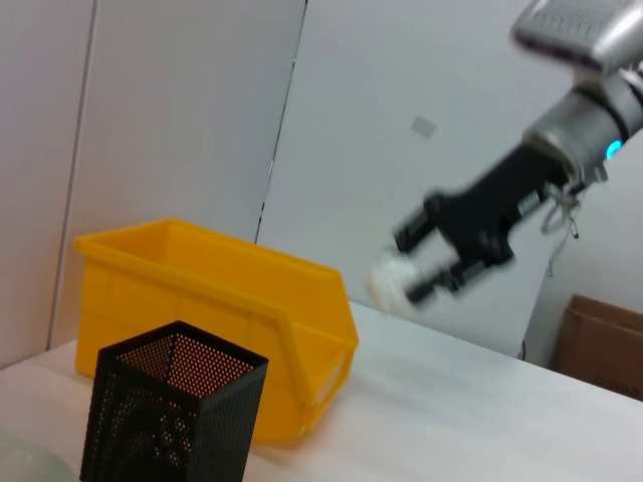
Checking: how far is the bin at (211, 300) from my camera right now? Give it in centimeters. 45.4
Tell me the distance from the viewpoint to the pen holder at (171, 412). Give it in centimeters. 31.8
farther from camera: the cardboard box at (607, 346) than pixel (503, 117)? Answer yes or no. yes
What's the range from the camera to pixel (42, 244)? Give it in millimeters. 500
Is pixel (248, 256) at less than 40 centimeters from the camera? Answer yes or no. no
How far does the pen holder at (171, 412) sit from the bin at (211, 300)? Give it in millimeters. 143
